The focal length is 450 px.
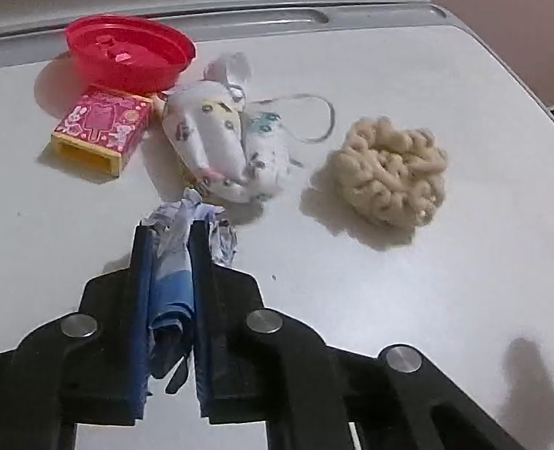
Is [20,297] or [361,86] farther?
[361,86]

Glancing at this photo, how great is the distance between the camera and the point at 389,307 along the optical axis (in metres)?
0.230

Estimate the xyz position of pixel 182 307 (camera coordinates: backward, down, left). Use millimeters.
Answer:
(-96, 18, 20)

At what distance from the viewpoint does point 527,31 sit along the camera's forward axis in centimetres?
100.4

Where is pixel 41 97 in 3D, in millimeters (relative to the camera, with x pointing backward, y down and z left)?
(-249, -79, 149)

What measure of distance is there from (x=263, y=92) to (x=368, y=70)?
0.101 m

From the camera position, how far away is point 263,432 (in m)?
0.181

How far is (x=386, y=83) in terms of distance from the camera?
0.336 metres

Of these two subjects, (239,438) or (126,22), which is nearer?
(239,438)

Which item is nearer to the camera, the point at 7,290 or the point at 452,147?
the point at 7,290

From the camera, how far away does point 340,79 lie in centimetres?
32.6

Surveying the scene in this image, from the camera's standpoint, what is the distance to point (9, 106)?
239 millimetres

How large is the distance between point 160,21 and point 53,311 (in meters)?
0.247

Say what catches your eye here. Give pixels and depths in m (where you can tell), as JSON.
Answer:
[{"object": "beige knotted puff", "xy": [389, 179], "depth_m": 0.237}, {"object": "crumpled blue-and-white wrapper", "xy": [172, 262]}, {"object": "red bowl", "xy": [130, 52]}, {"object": "pink box", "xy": [101, 132], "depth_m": 0.224}]

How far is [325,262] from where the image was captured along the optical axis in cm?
23.6

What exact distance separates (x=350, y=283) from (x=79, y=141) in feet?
0.526

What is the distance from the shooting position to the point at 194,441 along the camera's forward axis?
17.2 cm

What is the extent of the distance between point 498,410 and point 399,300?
8.9cm
